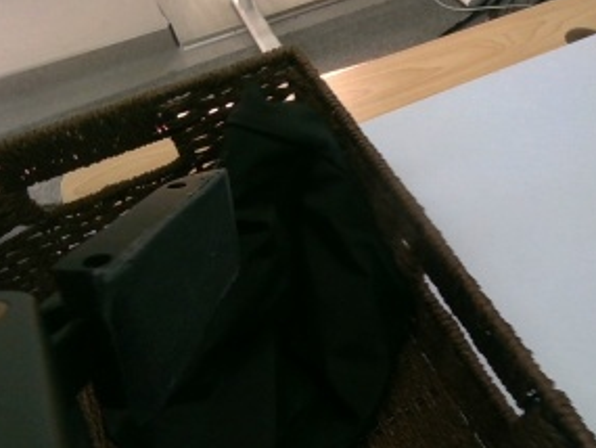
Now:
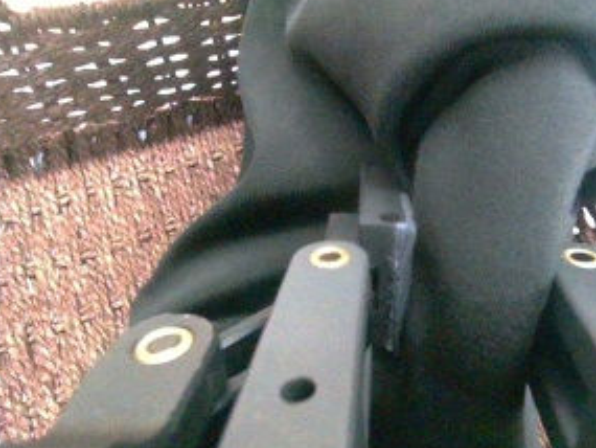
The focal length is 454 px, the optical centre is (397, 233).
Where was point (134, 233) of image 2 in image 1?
hidden
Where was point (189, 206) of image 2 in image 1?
hidden
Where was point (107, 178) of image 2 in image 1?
hidden
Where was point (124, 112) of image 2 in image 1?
hidden
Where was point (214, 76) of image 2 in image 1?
hidden
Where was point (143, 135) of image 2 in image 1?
hidden
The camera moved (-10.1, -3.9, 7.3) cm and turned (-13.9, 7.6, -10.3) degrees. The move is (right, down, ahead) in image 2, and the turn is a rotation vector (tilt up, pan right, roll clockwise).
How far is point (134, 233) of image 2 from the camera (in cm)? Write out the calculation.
Same point in image 1: hidden, so can't triangulate
Estimated depth ≈ 18.8 cm
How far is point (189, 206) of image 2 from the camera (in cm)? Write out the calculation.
Same point in image 1: hidden, so can't triangulate
Estimated depth ≈ 19.7 cm
